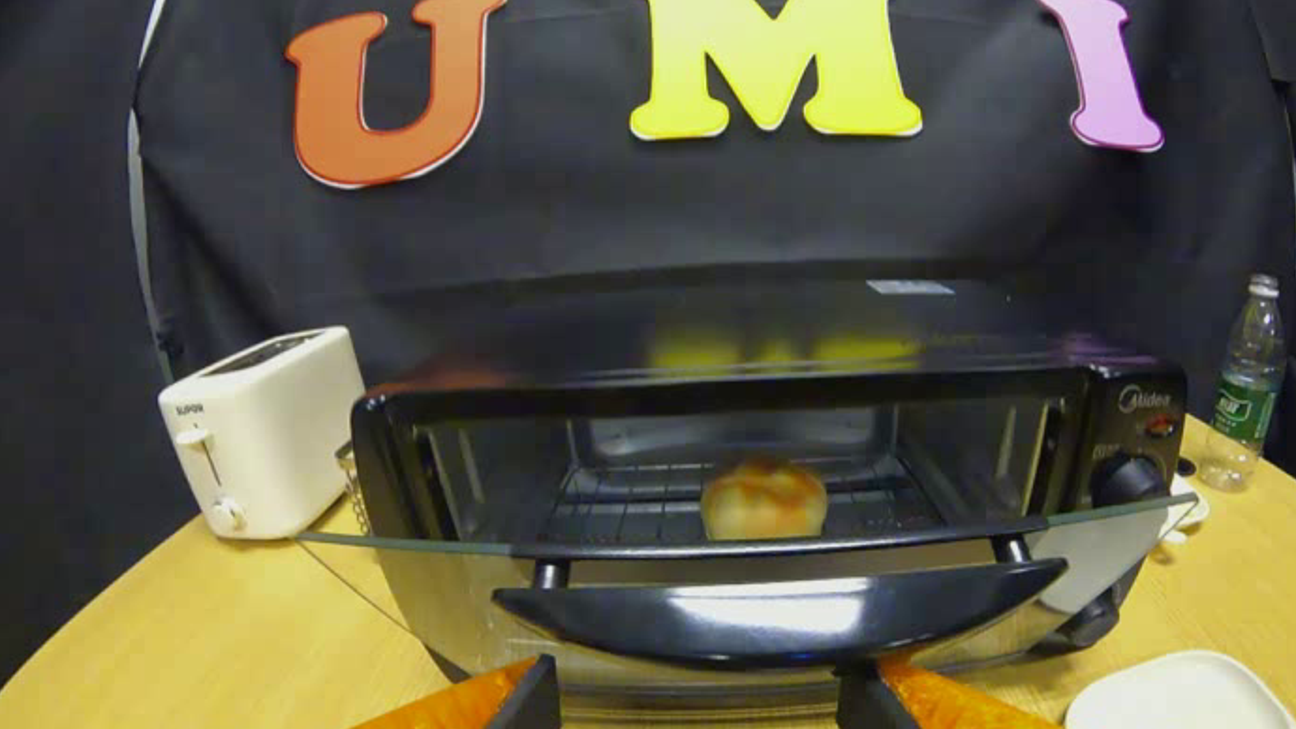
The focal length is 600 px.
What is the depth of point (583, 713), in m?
0.26
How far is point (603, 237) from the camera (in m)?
0.60
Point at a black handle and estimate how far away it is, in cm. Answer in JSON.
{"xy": [778, 615], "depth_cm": 11.2}
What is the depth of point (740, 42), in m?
0.54
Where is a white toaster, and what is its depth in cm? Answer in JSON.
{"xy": [262, 431], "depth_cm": 36.4}
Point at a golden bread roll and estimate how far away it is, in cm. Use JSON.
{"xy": [765, 498], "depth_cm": 28.4}
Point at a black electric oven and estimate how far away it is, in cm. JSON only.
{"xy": [1133, 421], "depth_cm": 18.1}
